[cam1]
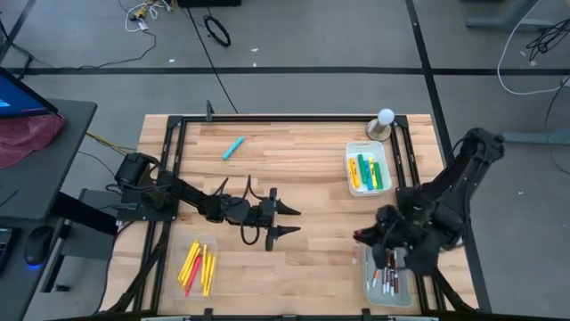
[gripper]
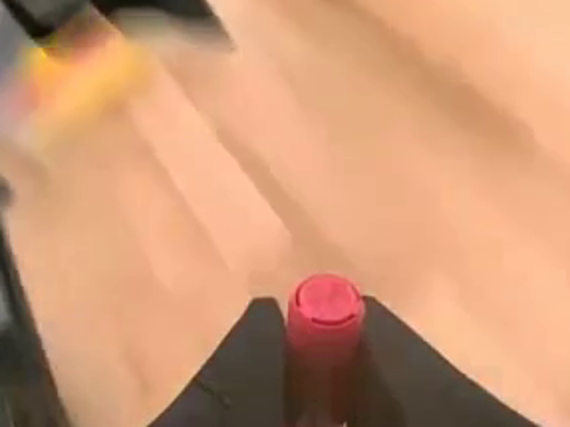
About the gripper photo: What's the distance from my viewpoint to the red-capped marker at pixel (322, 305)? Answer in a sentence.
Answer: Relative to the camera, the red-capped marker at pixel (322, 305) sits at a depth of 9.0 centimeters.
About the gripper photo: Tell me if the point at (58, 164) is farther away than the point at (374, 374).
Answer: yes
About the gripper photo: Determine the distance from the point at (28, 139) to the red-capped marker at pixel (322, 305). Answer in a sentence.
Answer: The Euclidean distance from the point at (28, 139) to the red-capped marker at pixel (322, 305) measures 55.8 centimeters.
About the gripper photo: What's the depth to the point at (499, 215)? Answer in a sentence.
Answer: Along the camera's viewing axis, the point at (499, 215) is 35.6 centimeters out.
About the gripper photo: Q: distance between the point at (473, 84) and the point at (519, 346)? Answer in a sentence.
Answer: The point at (519, 346) lies at a distance from the point at (473, 84) of about 16.5 centimeters.
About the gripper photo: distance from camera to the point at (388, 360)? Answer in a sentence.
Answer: Measured from the camera, the point at (388, 360) is 8.2 centimeters away.
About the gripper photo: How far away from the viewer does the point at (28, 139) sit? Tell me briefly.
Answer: The point at (28, 139) is at a depth of 58.5 centimeters.
